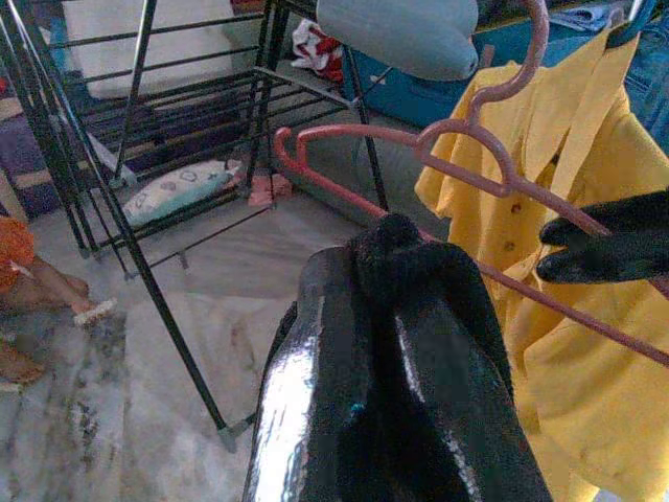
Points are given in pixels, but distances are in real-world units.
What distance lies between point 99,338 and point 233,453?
487 millimetres

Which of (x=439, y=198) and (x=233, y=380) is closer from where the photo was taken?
(x=439, y=198)

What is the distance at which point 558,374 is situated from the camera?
18.02 inches

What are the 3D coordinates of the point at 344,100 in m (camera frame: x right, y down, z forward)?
(0.017, -0.335, 0.936)

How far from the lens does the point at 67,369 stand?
100.2 centimetres

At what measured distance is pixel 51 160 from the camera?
967 millimetres

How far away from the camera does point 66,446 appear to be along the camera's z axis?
2.848 feet

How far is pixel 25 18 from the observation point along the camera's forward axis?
0.61 meters

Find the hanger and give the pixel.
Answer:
[418, 136]

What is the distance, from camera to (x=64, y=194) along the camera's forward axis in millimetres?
1056

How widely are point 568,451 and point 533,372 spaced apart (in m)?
0.09

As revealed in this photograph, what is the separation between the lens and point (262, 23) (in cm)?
102.7

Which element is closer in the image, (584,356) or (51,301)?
(584,356)

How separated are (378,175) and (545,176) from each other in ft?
2.06

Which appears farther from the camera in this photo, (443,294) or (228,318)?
(228,318)

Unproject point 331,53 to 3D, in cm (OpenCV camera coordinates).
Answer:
(-1.6, -63.3, 134.3)

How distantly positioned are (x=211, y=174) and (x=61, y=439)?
2.834 ft

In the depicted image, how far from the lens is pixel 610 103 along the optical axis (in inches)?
13.35
